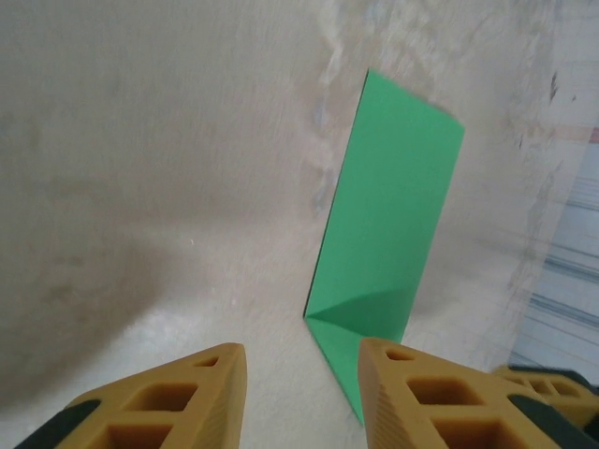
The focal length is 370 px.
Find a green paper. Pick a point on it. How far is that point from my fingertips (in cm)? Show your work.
Where the fingertips would meet: at (298, 355), depth ≈ 9.4 cm
Green paper: at (402, 152), depth ≈ 16.9 cm
Forward = object depth - fingertip depth = 16.9 - 9.4 = 7.5 cm
Right of the fingertips ≈ 4.9 cm
Down from the fingertips ≈ -6.7 cm
Distance = √(forward² + right² + down²) = √(7.5² + 4.9² + (-6.7)²) = 11.2 cm
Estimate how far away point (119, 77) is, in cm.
7.6
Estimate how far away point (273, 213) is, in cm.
12.1
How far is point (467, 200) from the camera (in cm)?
24.9
